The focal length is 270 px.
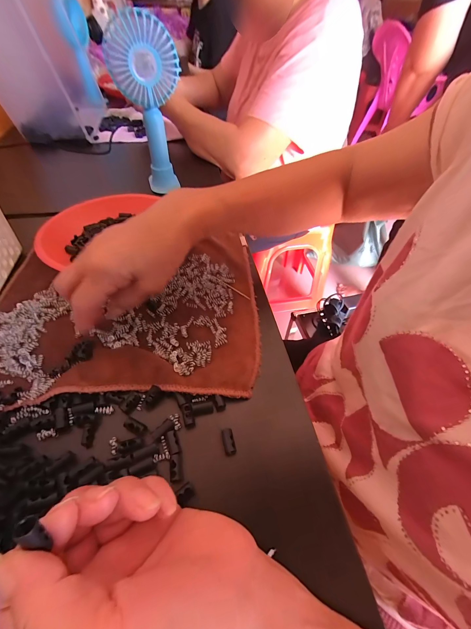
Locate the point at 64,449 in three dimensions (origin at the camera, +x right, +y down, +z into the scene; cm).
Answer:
(-14.3, 11.3, 22.4)

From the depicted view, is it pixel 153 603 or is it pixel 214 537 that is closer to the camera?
pixel 153 603

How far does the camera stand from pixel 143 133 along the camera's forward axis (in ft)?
2.220

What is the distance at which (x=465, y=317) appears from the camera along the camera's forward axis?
0.554 ft

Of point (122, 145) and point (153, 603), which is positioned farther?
point (122, 145)

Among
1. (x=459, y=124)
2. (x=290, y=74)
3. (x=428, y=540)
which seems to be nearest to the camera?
(x=428, y=540)

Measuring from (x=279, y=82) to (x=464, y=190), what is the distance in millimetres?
515

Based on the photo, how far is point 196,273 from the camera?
34.2 cm

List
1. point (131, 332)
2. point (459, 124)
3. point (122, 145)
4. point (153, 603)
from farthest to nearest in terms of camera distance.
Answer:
point (122, 145)
point (131, 332)
point (459, 124)
point (153, 603)

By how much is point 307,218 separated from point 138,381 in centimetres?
25.9

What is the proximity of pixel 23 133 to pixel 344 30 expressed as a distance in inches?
29.66

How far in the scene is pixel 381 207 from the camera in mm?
295

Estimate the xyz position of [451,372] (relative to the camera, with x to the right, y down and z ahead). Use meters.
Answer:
(0.138, 0.037, 0.167)

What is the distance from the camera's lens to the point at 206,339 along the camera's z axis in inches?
11.10

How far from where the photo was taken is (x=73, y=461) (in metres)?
0.211

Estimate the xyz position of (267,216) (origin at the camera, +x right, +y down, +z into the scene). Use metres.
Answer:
(0.035, -0.107, 0.289)

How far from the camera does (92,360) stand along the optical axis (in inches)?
10.00

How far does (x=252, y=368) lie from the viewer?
0.260 metres

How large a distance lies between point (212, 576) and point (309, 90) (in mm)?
750

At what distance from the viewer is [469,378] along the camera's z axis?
0.160 metres

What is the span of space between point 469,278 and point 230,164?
0.537 m

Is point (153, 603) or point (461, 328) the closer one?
point (153, 603)

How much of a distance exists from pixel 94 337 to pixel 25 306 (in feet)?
0.320
